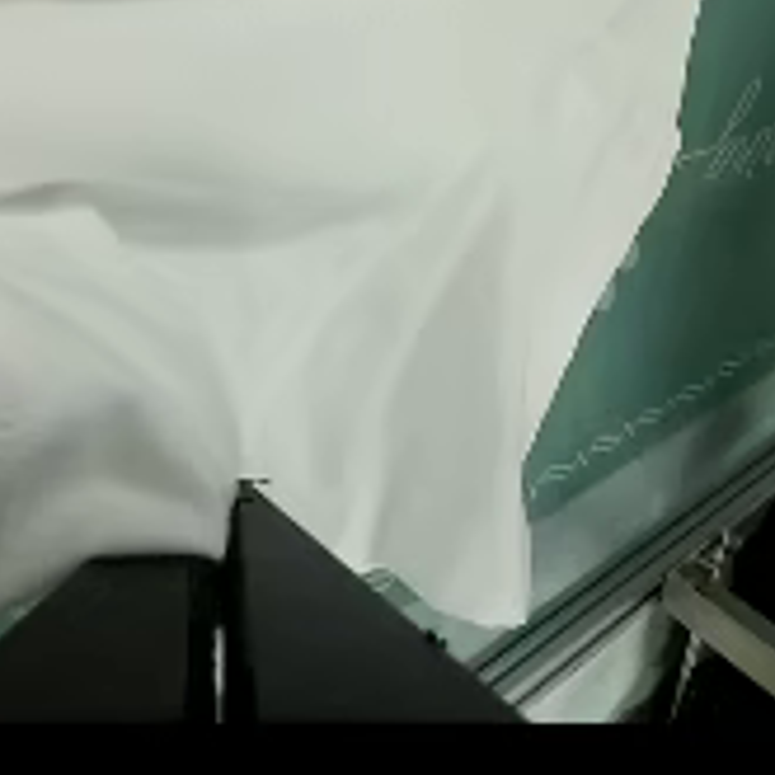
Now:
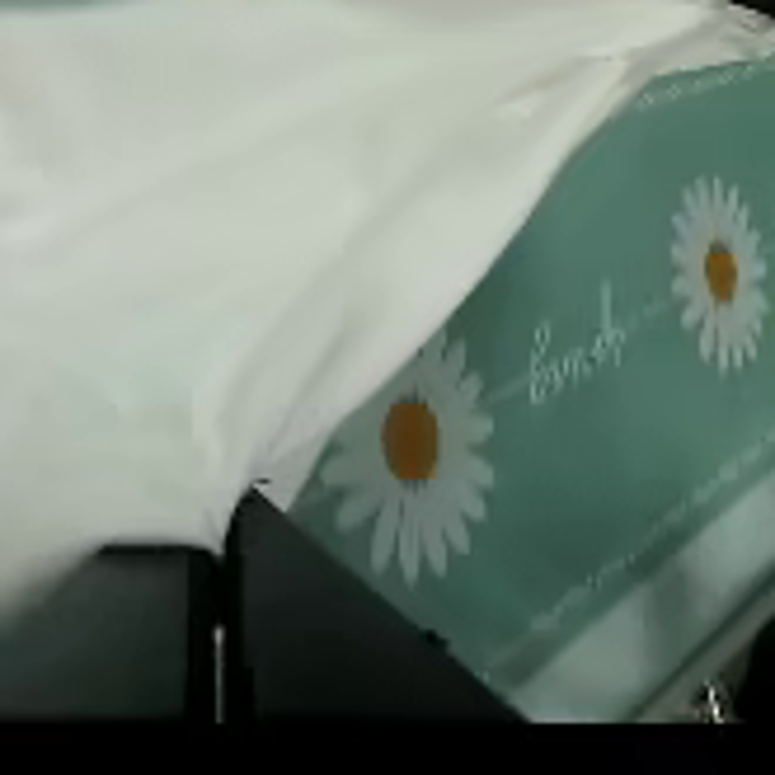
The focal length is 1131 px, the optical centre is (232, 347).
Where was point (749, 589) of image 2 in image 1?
out of view
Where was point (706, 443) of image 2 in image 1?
out of view
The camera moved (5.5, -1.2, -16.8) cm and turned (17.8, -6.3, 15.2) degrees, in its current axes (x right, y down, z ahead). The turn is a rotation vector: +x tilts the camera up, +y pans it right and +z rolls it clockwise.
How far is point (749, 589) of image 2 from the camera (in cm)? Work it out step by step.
Match in image 1: out of view, so can't triangulate
Depth by eye: about 66.8 cm
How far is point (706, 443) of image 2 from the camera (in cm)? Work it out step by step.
Match in image 1: out of view, so can't triangulate
Depth by eye: about 65.7 cm
